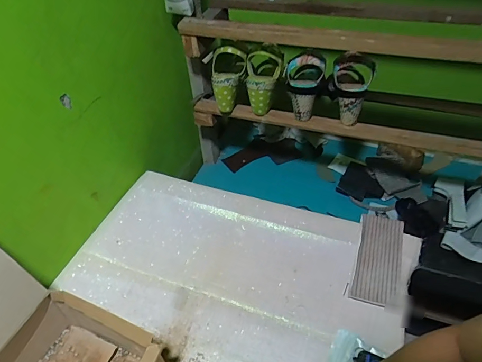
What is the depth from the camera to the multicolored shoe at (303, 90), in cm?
79.4
